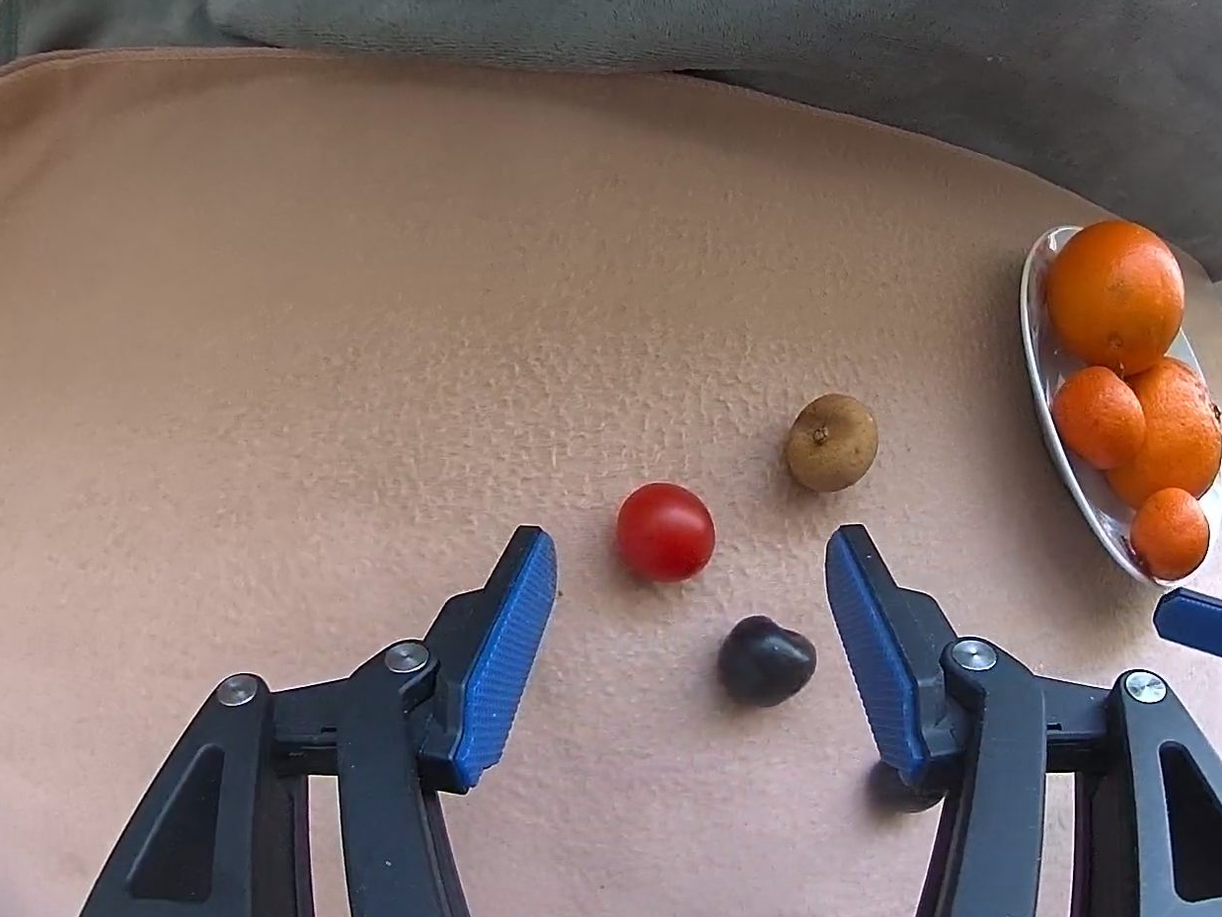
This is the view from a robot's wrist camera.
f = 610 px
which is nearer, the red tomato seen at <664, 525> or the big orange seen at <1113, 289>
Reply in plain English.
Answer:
Depth-wise, of the red tomato seen at <664, 525> and the big orange seen at <1113, 289>, the nearer is the red tomato.
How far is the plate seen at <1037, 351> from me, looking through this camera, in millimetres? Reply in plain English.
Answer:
The plate seen at <1037, 351> sits 215 mm from the camera.
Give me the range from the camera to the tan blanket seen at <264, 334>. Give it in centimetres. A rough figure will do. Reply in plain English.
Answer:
From the lens, the tan blanket seen at <264, 334> is about 14 cm away.
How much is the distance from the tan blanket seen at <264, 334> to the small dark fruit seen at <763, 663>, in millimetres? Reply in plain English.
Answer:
The distance from the tan blanket seen at <264, 334> to the small dark fruit seen at <763, 663> is 158 mm.
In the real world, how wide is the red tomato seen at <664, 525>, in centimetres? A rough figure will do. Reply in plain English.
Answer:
The breadth of the red tomato seen at <664, 525> is about 2 cm.
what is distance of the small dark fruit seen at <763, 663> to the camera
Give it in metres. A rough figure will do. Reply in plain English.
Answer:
The small dark fruit seen at <763, 663> appears at a camera distance of 0.14 m.
